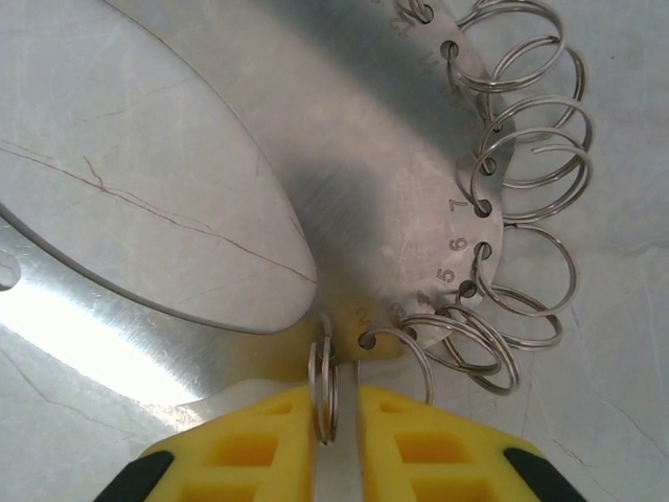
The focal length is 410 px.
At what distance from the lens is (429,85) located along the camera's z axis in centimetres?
9.4

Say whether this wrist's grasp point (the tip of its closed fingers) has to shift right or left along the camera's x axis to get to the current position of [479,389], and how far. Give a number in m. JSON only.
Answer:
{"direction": "right", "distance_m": 0.036}

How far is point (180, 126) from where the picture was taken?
0.298ft

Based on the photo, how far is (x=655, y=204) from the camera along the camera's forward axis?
0.101 metres

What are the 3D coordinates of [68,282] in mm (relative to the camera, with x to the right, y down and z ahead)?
(-59, 7, 92)

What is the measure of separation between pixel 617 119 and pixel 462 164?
0.132 feet

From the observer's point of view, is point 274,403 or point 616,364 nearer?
point 274,403

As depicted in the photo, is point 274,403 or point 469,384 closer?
point 274,403

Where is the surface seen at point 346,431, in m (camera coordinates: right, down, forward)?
(0.004, 0.044, 0.101)

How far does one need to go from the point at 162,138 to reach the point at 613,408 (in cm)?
13.0

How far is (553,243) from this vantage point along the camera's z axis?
10.0 centimetres

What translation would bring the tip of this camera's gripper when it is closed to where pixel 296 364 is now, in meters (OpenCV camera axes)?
(-0.009, -0.008, 0.005)

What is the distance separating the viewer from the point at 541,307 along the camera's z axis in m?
0.102

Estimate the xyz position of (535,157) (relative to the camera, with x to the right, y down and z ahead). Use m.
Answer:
(0.049, -0.023, 0.098)

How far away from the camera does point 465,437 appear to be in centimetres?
6.8

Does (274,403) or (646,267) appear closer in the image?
(274,403)

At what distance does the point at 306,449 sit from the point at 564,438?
2.95 inches

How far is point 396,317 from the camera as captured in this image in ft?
0.324

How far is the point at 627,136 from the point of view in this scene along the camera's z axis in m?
0.099

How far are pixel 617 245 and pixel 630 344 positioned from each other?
0.086 feet

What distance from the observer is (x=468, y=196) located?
0.097 meters

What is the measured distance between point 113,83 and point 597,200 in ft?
0.381

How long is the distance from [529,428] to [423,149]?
0.248 ft

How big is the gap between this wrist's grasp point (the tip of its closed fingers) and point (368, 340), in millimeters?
17

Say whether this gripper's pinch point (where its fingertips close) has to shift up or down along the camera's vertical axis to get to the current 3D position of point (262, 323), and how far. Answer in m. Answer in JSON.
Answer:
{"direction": "up", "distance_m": 0.018}
